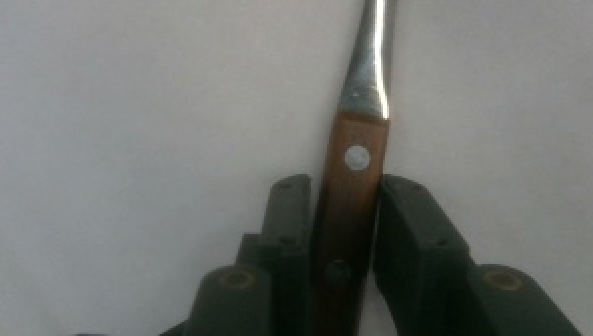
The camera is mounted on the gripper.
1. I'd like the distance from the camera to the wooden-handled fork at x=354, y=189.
Looks like 8.8 centimeters.
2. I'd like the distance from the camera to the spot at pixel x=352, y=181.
Looks like 8.9 centimeters.
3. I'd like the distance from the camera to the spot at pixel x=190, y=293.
Looks like 11.3 centimeters.
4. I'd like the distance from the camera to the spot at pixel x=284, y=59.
Looks like 11.2 centimeters.
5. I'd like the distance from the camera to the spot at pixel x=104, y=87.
Looks like 11.4 centimeters.
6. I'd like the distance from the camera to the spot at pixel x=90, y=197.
Looks like 11.4 centimeters.
